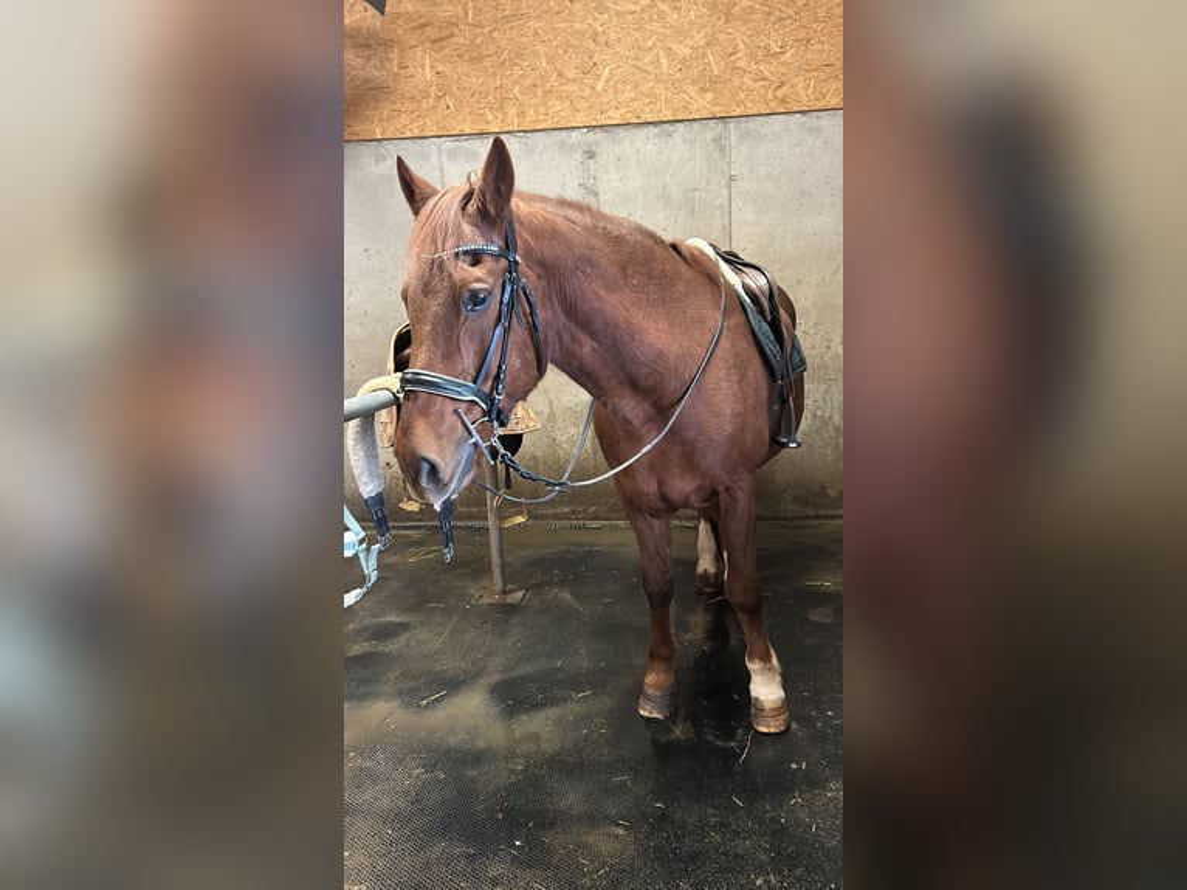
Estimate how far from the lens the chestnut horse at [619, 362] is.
217 cm

